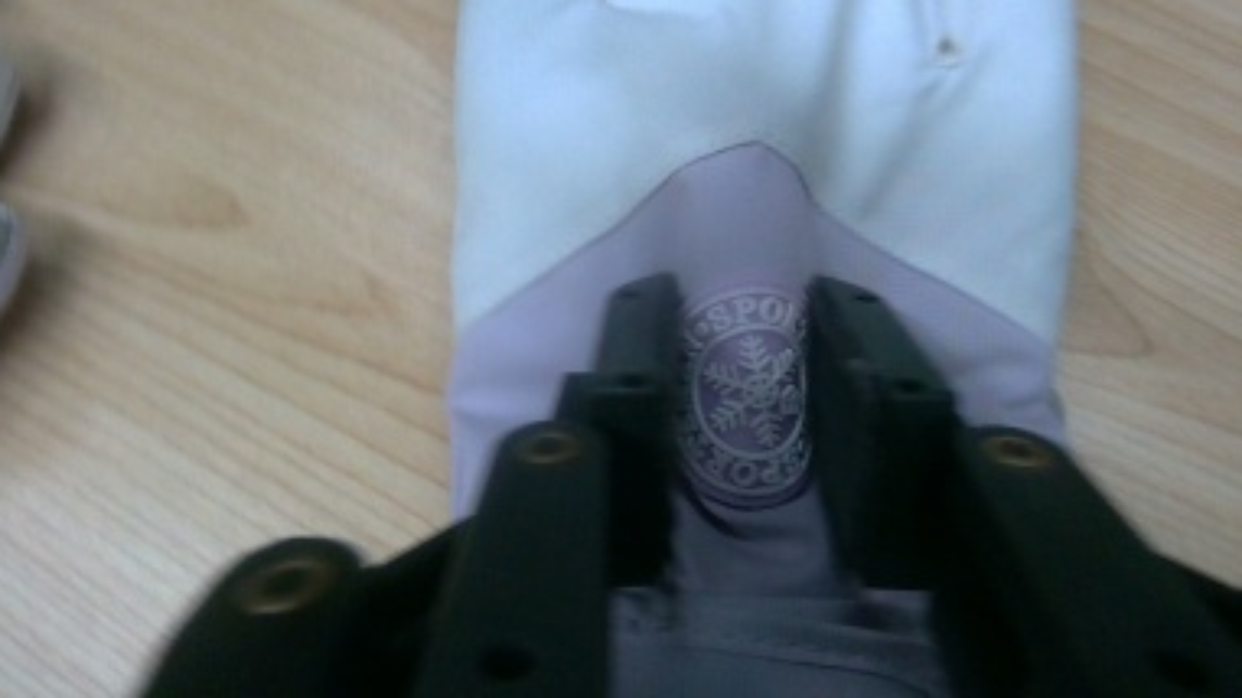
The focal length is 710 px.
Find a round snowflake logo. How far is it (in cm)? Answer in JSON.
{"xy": [744, 445], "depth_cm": 9.5}
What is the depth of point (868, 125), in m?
0.123
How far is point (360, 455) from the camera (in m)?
0.122
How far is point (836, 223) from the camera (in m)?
0.122
